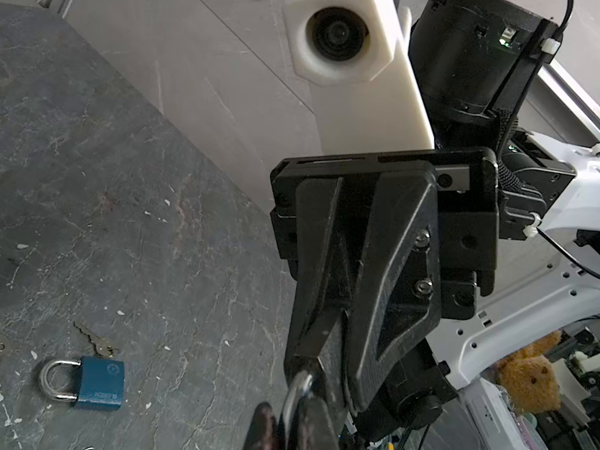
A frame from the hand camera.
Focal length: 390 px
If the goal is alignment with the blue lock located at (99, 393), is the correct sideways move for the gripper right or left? left
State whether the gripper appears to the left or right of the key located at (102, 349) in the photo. right
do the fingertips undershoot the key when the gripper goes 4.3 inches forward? yes
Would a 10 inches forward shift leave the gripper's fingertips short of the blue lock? no
